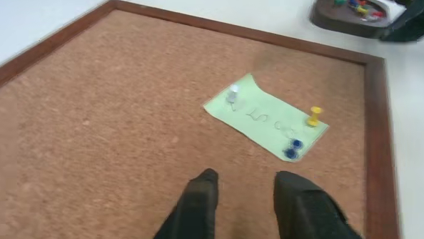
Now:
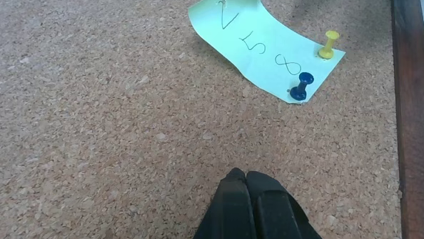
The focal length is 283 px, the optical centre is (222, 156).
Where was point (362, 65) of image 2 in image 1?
[340, 131]
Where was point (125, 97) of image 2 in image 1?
[161, 153]
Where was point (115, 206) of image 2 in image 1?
hidden
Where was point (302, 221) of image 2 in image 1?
on the gripper
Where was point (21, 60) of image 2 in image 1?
[83, 122]
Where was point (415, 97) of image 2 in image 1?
[379, 158]
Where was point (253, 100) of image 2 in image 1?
[257, 158]
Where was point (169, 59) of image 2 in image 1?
[193, 123]
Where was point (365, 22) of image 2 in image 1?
[344, 95]
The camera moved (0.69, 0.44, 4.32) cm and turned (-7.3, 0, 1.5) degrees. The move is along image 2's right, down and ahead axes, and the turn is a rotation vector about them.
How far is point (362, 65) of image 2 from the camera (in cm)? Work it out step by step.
In image 1: (340, 131)
Lens distortion: small
Without the rotation = (340, 131) rotated by (7.3, 0, -1.5) degrees = (341, 91)
Shift in y = 91 - 65 = 26 px
Pixels from centre = 91 - 156 = -65 px
Depth = (focal length × move down - pixels from centre × move ahead) / shift = (283 × 0.44 - (-65) × 4.32) / 26 = (124.52 - (-280.8)) / 26 = 405.32 / 26 = 15.6 cm
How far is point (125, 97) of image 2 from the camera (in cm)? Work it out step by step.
In image 1: (161, 153)
Lens distortion: small
Without the rotation = (161, 153) rotated by (7.3, 0, -1.5) degrees = (160, 118)
Shift in x = 160 - 125 = 35 px
Pixels from centre = 160 - 222 = -62 px
Depth = (focal length × move right - pixels from centre × move ahead) / shift = (283 × 0.69 - (-62) × 4.32) / 35 = (195.27 - (-267.84)) / 35 = 463.11 / 35 = 13.2 cm
